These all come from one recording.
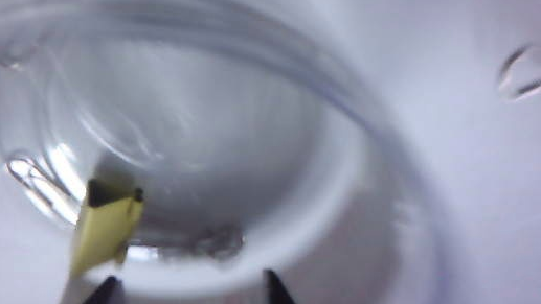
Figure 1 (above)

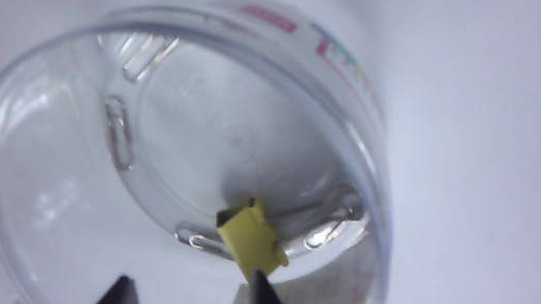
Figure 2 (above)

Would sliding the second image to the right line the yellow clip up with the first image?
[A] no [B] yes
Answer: [A] no
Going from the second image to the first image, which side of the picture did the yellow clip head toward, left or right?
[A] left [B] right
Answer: [A] left
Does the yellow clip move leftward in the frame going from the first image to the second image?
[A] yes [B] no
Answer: [B] no
